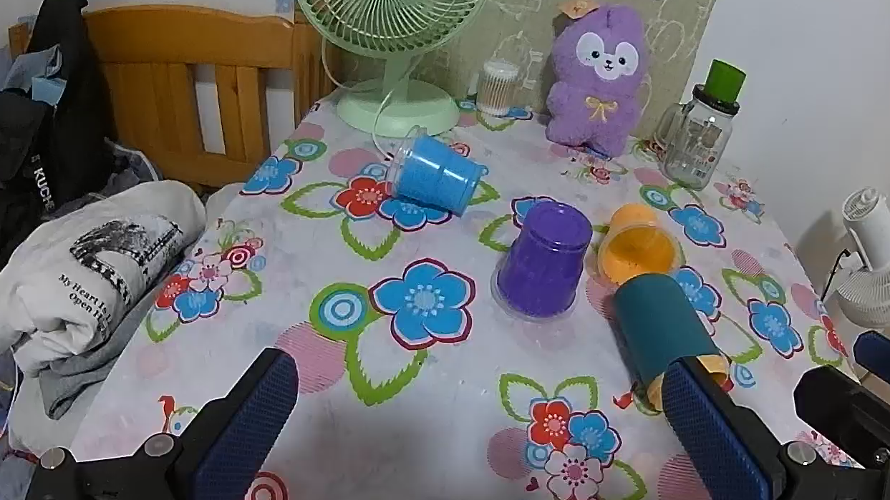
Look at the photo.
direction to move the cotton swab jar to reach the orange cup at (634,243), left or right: right
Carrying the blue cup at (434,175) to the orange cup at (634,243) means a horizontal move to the right in the frame.
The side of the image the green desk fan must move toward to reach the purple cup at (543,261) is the right.
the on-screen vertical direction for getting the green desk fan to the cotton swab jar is down
